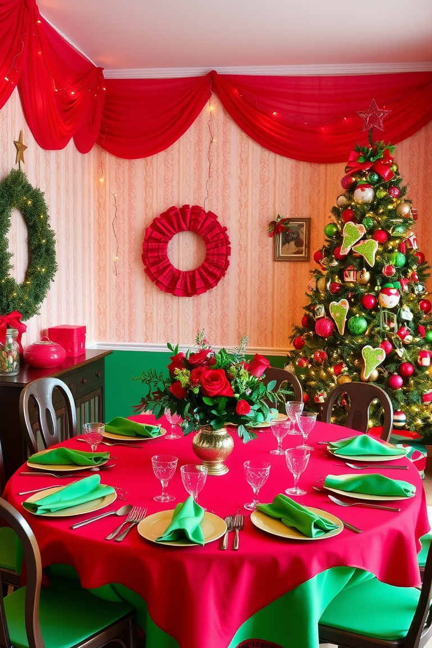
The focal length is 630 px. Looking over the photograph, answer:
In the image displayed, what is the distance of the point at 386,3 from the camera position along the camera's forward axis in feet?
12.4

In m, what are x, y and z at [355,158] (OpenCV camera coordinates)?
(0.97, -1.14, 4.40)

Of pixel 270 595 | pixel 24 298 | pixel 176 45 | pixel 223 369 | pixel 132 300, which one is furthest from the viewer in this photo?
pixel 132 300

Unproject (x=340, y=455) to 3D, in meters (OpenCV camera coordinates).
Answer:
(0.49, 0.52, 2.51)

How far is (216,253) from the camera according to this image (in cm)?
515

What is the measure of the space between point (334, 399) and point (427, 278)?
176 centimetres

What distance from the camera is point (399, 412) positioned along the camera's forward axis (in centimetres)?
429

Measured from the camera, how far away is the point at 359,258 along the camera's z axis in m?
4.41

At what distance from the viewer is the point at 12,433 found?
11.0 feet

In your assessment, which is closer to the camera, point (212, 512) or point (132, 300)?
point (212, 512)

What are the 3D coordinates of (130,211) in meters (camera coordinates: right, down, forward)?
(-0.72, -0.95, 5.32)

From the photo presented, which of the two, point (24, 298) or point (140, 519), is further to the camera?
point (24, 298)

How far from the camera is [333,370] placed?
4368 mm

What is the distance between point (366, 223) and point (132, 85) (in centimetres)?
227

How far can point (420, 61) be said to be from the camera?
4.80m

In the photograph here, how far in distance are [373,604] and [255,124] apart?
152 inches

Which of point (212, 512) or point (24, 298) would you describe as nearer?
point (212, 512)

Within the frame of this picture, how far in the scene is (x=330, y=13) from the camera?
3.93 metres

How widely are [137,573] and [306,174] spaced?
12.9 feet

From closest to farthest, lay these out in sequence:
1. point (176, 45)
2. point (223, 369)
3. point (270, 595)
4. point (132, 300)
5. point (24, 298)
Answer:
point (270, 595)
point (223, 369)
point (24, 298)
point (176, 45)
point (132, 300)

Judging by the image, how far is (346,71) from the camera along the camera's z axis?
4.92 m

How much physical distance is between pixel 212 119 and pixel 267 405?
330 cm

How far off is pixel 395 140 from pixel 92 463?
3.68 meters
